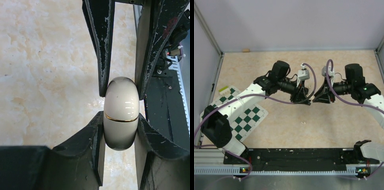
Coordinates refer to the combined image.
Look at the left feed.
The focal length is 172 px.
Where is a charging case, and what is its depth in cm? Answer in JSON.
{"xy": [120, 114], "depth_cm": 10.0}
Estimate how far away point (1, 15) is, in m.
0.368
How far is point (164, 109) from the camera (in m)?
0.442
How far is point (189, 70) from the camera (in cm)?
52.1
